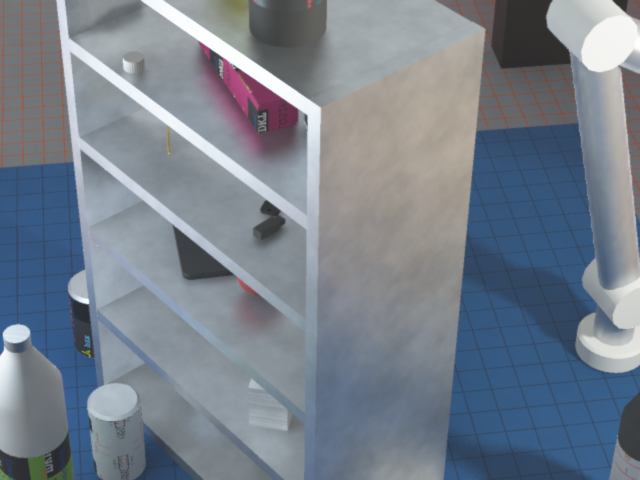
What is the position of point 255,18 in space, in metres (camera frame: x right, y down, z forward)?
(-0.062, -0.213, 1.523)

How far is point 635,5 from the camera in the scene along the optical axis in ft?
15.03

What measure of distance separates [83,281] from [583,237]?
2.531 feet

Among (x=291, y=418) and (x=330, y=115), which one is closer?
(x=330, y=115)

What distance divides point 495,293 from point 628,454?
1.615ft

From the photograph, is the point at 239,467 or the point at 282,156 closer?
the point at 282,156

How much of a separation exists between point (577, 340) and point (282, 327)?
21.95 inches

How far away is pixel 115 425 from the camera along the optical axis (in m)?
1.95

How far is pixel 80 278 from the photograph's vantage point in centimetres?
216.1

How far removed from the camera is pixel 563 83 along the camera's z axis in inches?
167.87

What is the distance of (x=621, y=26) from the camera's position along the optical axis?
1.80 meters

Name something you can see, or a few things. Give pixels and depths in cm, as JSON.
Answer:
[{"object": "bottle", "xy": [32, 413], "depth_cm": 180.4}, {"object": "can", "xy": [116, 432], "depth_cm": 195.8}]

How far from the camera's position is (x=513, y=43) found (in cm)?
426.4

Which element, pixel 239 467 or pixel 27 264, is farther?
pixel 27 264

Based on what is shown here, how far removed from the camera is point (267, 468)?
1.85 m

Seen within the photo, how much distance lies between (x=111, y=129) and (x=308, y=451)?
455 mm

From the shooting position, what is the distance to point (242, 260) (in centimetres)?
170.3

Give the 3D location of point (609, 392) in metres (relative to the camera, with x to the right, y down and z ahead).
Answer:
(0.394, 0.208, 2.161)
